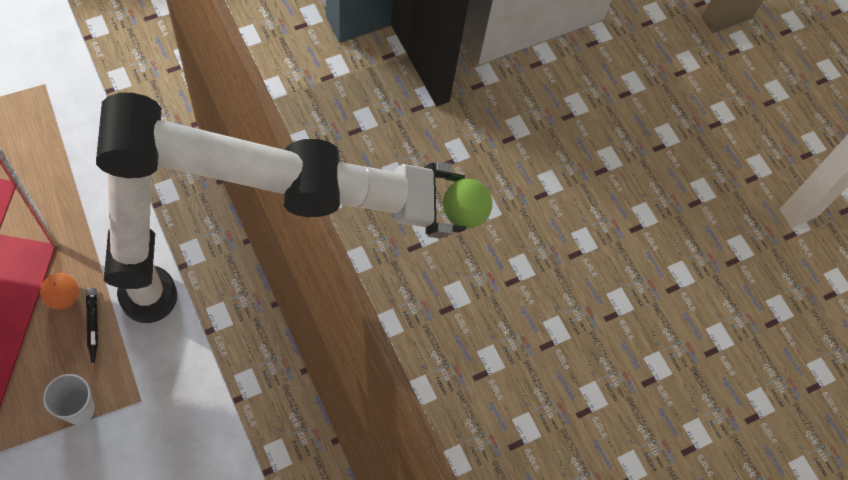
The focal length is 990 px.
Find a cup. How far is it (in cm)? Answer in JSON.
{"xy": [69, 399], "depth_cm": 161.8}
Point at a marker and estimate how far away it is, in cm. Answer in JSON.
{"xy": [92, 323], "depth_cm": 166.2}
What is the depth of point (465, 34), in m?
3.028
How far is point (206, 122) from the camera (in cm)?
258.8
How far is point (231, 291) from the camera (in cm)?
266.2
